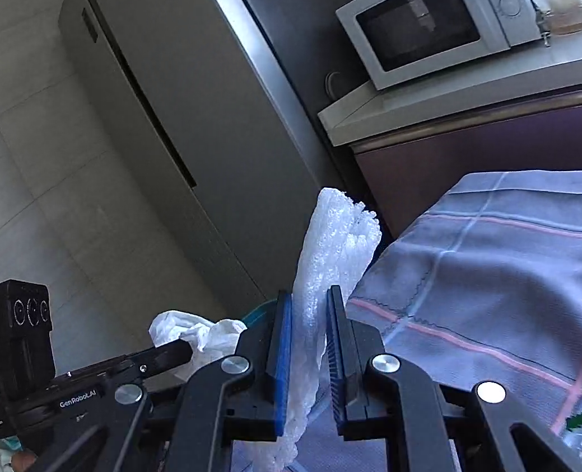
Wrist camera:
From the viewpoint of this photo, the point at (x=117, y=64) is 913 mm away.
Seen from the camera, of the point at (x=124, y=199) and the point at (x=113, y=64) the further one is the point at (x=124, y=199).
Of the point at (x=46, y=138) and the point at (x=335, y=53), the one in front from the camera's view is the point at (x=335, y=53).
